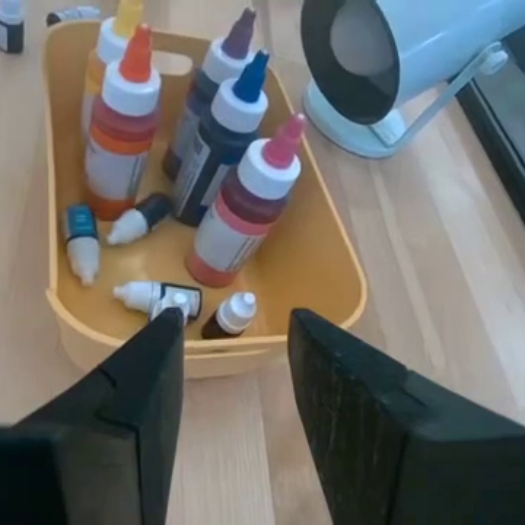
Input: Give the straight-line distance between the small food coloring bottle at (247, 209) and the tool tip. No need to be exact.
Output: around 5 in
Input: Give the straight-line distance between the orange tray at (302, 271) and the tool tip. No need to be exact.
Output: around 6 in
